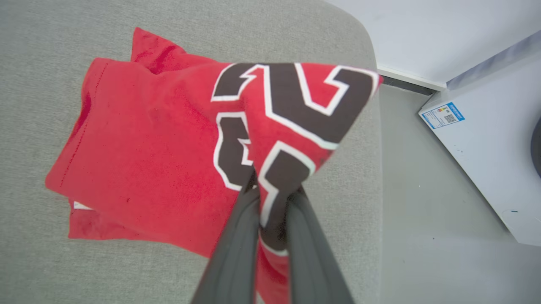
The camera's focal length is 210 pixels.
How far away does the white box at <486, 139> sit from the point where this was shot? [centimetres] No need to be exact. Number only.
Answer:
70
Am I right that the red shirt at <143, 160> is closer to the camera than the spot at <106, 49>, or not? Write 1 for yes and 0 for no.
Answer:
1
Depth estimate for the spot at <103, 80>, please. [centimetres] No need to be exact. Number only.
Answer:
17
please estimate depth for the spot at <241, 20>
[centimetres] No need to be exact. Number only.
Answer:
26
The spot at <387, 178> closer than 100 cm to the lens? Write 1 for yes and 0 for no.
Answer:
1
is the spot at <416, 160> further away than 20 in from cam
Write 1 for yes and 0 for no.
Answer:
1
